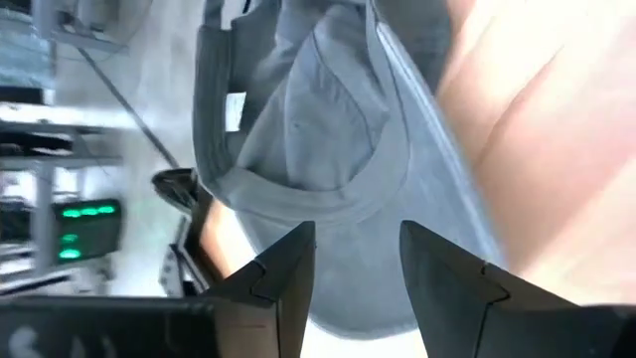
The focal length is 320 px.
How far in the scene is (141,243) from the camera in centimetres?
257.1

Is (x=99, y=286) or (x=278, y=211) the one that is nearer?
(x=278, y=211)

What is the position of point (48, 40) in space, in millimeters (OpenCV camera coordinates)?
(-1855, -965, 2168)

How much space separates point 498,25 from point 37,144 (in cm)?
342.1

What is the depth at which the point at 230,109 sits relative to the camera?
0.26m

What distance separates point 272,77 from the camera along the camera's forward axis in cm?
23.8

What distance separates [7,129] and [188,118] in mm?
1597

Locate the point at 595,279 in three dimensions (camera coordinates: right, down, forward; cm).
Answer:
(12.0, 4.3, 13.9)

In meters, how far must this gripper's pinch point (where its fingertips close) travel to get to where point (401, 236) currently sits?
0.02

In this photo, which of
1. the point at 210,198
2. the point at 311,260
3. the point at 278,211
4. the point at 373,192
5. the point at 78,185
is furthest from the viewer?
the point at 78,185

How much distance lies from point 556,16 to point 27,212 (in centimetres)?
323.5

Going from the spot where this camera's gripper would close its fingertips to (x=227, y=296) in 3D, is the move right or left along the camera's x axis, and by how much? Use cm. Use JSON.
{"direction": "left", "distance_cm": 2.8}

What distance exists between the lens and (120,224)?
107.08 inches

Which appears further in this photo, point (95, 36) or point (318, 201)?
point (95, 36)

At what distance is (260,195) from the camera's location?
0.778ft

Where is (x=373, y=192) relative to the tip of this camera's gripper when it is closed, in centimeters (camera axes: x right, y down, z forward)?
(2.3, -1.2, 9.6)

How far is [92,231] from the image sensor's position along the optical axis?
8.486ft

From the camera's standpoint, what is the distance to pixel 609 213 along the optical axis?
0.13 meters

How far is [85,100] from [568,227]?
397.8 centimetres

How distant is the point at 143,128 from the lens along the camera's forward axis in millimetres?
2454

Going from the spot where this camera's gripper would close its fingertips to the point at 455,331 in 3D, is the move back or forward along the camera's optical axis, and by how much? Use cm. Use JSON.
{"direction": "back", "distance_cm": 3.7}

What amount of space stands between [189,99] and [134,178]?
100.2 centimetres

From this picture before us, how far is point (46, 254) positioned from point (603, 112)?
3257 millimetres

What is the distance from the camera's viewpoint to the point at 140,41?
240.5cm

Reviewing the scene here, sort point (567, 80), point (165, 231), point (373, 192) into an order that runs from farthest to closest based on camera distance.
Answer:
point (165, 231) > point (373, 192) > point (567, 80)

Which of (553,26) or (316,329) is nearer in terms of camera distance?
(553,26)

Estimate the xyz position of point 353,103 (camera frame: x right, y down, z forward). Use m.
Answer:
(0.020, -0.048, 0.197)
